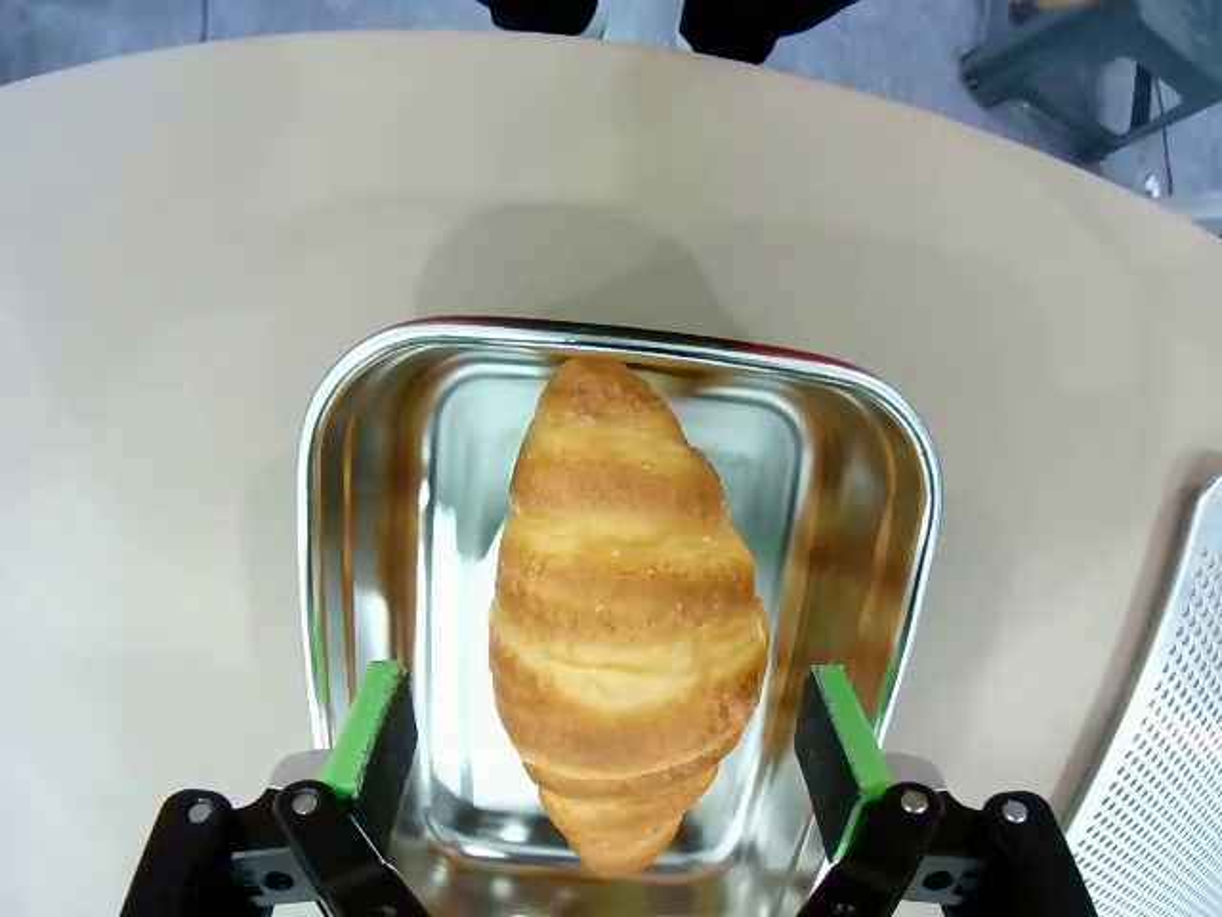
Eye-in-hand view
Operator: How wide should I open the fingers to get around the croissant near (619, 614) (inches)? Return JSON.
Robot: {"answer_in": 2.5}
